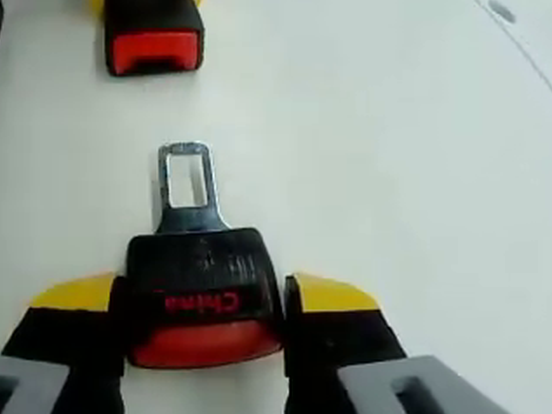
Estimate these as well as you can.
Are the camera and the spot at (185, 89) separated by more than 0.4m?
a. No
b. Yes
a
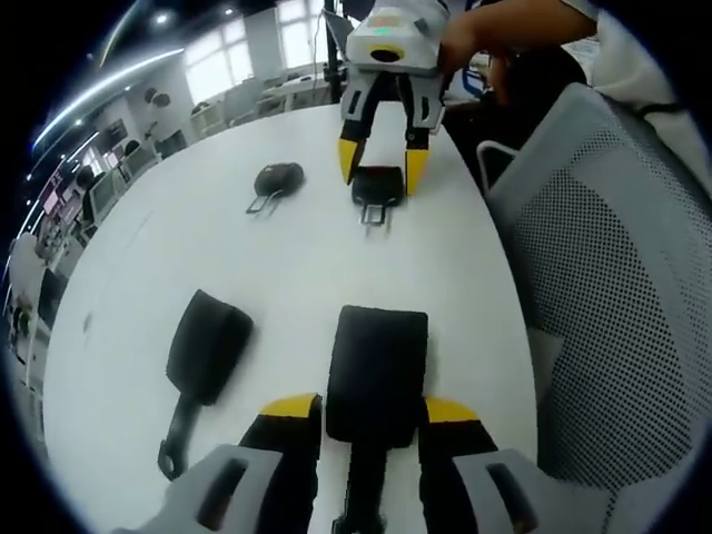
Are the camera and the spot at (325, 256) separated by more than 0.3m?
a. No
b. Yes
a
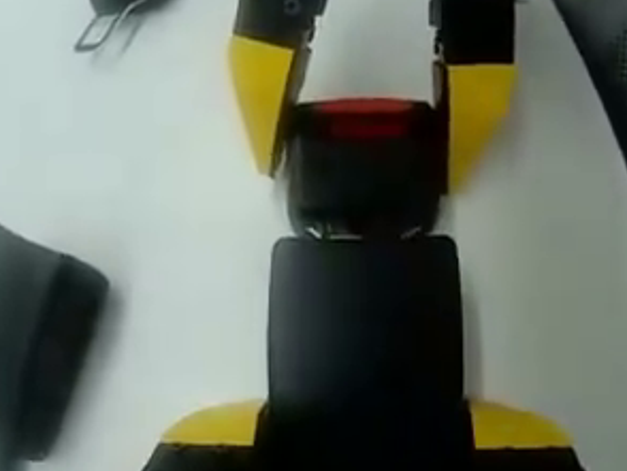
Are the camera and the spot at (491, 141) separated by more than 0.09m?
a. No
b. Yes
b
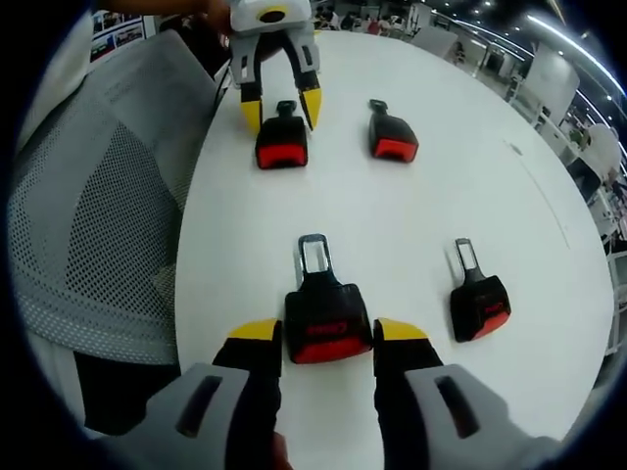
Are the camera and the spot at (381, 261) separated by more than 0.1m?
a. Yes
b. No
a
